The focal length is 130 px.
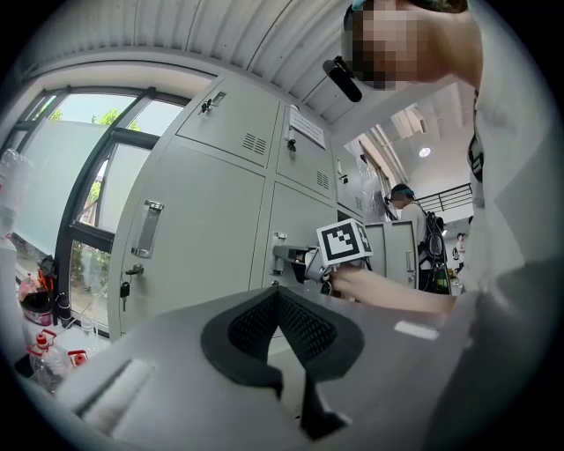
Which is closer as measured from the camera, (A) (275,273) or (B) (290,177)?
(A) (275,273)

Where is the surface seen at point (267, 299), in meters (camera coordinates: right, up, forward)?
(-0.009, -0.055, 0.087)

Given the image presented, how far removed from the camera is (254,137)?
14.23 inches

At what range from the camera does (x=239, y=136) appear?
33.4cm

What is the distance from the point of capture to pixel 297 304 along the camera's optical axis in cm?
7.9

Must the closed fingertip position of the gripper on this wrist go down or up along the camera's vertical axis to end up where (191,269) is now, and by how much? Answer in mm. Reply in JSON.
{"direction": "down", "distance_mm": 36}

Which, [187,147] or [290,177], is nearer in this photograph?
[187,147]

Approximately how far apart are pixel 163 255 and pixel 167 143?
0.26 meters

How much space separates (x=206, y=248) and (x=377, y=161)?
5758 mm

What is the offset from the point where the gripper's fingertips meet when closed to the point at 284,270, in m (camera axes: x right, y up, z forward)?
(0.001, -0.068, 0.216)

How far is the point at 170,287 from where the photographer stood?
0.19 metres

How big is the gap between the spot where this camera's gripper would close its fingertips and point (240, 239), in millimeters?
200

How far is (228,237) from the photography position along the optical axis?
10.69 inches

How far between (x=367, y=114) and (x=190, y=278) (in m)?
1.92

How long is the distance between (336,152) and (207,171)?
2.094 feet

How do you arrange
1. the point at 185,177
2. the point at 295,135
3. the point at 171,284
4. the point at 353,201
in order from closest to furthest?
the point at 171,284 < the point at 185,177 < the point at 295,135 < the point at 353,201

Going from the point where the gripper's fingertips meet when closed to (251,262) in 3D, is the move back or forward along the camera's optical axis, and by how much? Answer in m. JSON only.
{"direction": "forward", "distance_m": 0.176}

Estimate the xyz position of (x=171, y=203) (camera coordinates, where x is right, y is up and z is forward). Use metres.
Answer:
(-0.217, 0.038, 0.220)

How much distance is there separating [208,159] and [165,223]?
0.569ft

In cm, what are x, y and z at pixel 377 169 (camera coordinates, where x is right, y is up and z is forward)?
(376.0, 208.7, 429.3)

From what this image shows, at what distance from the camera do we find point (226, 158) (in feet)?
0.99

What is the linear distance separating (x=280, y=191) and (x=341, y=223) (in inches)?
8.37

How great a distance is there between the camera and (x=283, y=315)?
91 millimetres

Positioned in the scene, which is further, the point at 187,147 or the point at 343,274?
the point at 187,147

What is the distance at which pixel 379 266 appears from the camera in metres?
0.54

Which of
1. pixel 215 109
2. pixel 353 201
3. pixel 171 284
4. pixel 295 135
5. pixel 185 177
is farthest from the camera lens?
pixel 353 201

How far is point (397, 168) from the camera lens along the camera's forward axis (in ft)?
13.50
